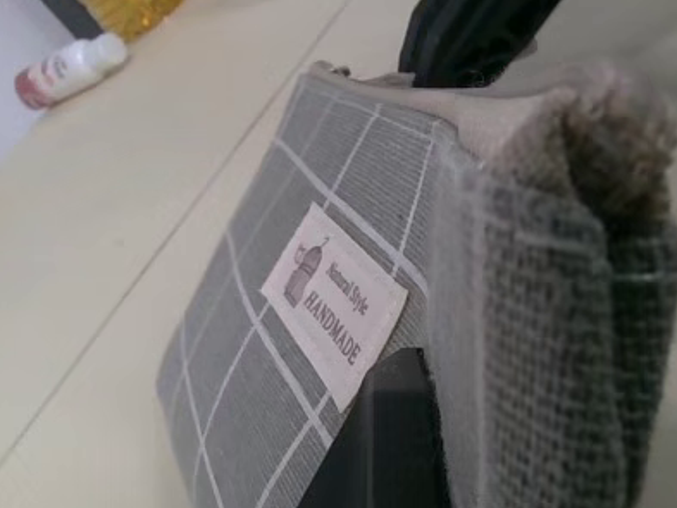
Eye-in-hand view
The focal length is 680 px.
* **further back: the spot at pixel x=338, y=257 or the spot at pixel x=517, y=40:** the spot at pixel x=517, y=40
* **depth separation the spot at pixel x=316, y=252 to the spot at pixel x=99, y=360:** 14.1 centimetres
* **the spot at pixel x=298, y=148 range from camera:** 17.8 centimetres
* **distance camera to the spot at pixel x=436, y=24:** 19.5 centimetres
* **the spot at pixel x=324, y=248 distance from viewpoint:** 14.1 centimetres
